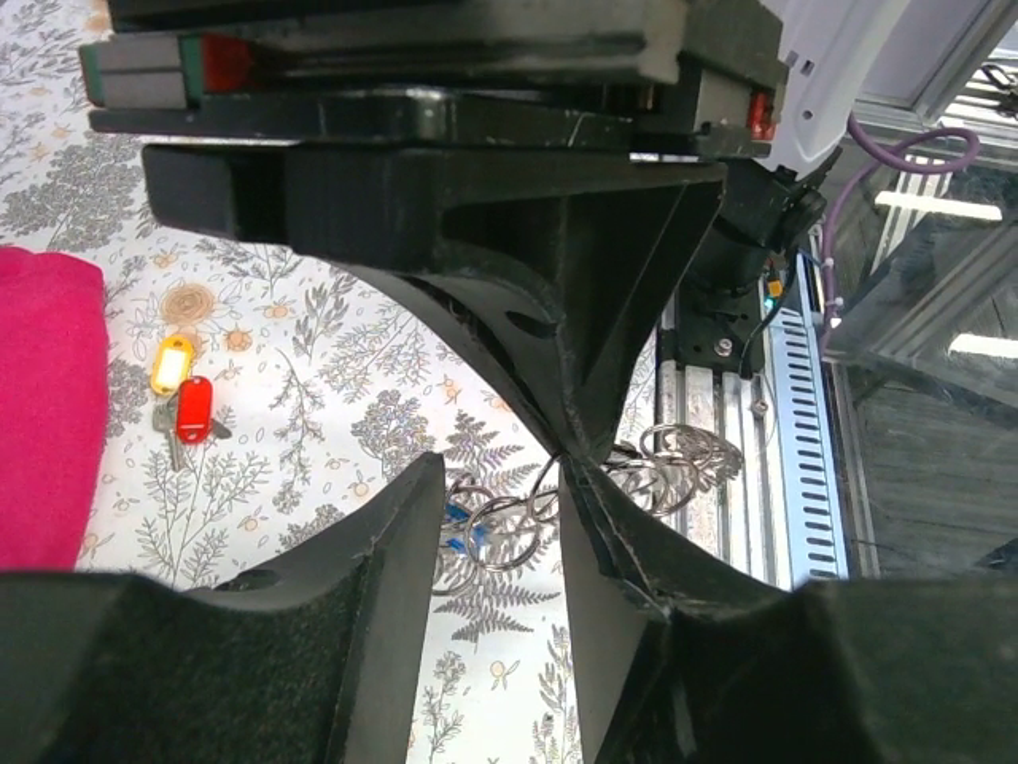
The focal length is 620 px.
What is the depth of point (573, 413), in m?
0.13
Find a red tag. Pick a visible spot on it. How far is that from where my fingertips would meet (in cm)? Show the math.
Where the fingertips would meet: at (497, 467), depth: about 14.9 cm
Red tag: at (196, 390), depth: about 42.7 cm
Ahead = object depth - fingertip depth = 42.7 - 14.9 = 27.8 cm
Right of the fingertips: about -21.6 cm
Down from the fingertips: about -1.8 cm
Total distance = sqrt(ahead^2 + right^2 + down^2) = sqrt(27.8^2 + (-21.6)^2 + (-1.8)^2) = 35.3 cm
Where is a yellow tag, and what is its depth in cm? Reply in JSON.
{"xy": [175, 357], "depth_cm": 44.4}
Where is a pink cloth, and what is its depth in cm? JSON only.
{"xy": [54, 390], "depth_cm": 40.9}
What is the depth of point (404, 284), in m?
0.10
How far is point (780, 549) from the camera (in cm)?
41.7
